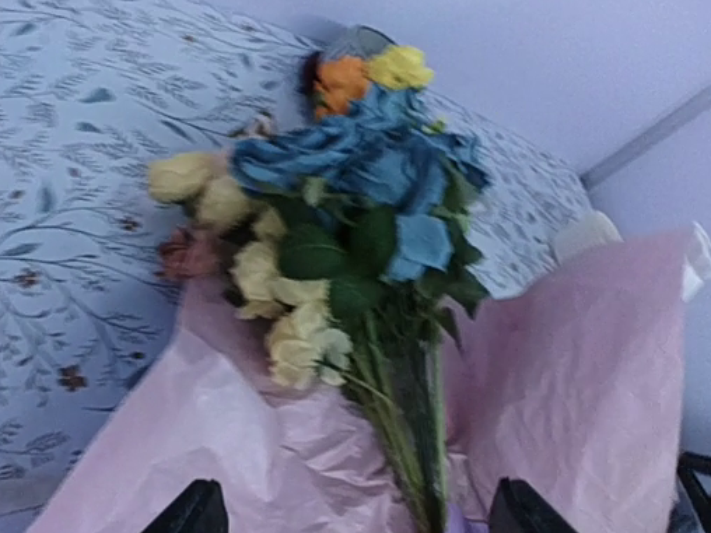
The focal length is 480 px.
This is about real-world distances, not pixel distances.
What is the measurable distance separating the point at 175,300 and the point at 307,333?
4.06 inches

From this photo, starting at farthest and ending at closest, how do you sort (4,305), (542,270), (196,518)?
(542,270)
(4,305)
(196,518)

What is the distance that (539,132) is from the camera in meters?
0.829

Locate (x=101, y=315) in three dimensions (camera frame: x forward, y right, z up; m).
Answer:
(0.291, -0.172, -0.033)

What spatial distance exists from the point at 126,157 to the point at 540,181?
655 mm

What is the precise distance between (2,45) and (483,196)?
59.1 centimetres

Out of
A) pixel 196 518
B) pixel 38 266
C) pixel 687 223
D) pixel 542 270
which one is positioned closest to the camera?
pixel 196 518

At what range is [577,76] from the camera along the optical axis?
0.699 m

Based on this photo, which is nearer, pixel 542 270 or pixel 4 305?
pixel 4 305

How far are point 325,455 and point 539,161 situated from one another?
676 mm

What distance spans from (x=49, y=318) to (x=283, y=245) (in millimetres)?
165

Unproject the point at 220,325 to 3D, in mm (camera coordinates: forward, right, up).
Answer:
(312, -91, -40)

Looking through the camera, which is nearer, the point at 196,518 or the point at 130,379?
the point at 196,518

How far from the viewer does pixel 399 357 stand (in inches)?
13.63

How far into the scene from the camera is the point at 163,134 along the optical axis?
38.0 cm

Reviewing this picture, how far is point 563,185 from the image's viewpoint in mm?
825

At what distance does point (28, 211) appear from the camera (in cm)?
28.5

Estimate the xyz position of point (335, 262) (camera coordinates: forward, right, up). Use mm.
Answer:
(269, -11, 2)

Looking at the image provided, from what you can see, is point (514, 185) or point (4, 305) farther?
point (514, 185)

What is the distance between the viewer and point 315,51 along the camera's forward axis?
518mm

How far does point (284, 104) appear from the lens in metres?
0.482

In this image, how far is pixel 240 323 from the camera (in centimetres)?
32.2

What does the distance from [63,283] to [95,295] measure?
2.5cm
